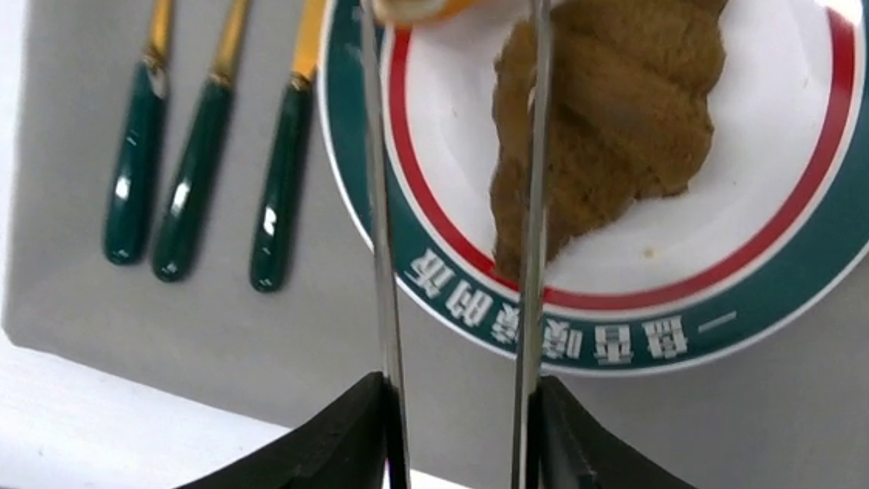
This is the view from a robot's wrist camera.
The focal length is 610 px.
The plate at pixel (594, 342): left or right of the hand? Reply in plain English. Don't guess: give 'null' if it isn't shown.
From what I can see, right.

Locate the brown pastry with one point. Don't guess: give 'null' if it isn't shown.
(617, 101)

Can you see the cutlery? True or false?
True

